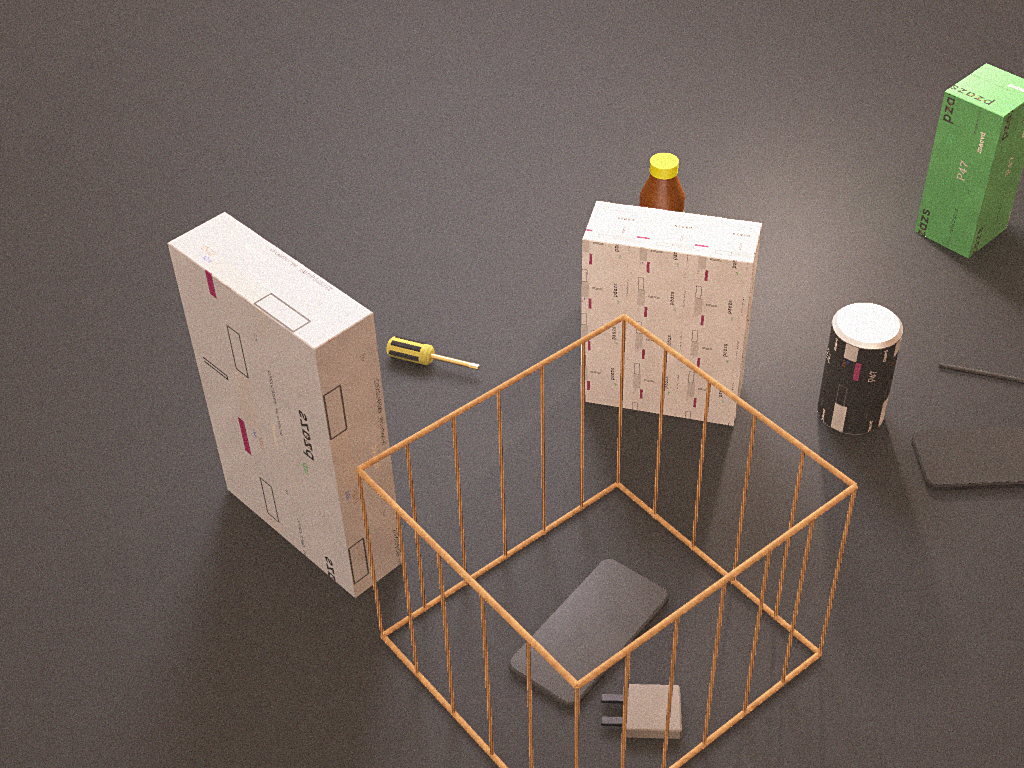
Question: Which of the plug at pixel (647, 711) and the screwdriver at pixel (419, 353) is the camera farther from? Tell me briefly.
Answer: Looks like the screwdriver.

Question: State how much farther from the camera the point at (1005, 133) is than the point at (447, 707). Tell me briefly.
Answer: Estimated 0.31 m.

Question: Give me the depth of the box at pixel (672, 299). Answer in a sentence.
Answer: The camera is 1.31 m from the box at pixel (672, 299).

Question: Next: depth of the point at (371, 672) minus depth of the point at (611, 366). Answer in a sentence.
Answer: Depth difference is -0.19 m.

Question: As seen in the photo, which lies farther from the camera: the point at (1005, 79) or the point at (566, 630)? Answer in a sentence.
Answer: That's the point at (1005, 79).

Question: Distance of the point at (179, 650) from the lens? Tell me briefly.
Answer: About 1.22 m from the camera.

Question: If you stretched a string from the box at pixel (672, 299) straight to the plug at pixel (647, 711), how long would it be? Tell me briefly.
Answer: About 0.39 m apart.

